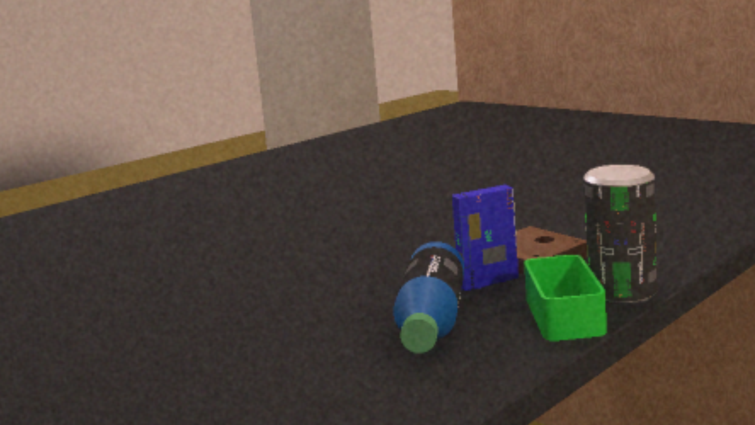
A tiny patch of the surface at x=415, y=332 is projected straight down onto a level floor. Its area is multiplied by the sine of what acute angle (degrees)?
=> Approximately 1°.
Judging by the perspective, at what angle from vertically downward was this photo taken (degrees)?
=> Approximately 74°.
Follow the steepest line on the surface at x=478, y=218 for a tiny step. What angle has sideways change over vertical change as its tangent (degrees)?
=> Approximately 0°.
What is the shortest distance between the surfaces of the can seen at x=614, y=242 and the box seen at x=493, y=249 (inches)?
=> Approximately 3 inches.
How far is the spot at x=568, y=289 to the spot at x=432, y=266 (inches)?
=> Approximately 6 inches.
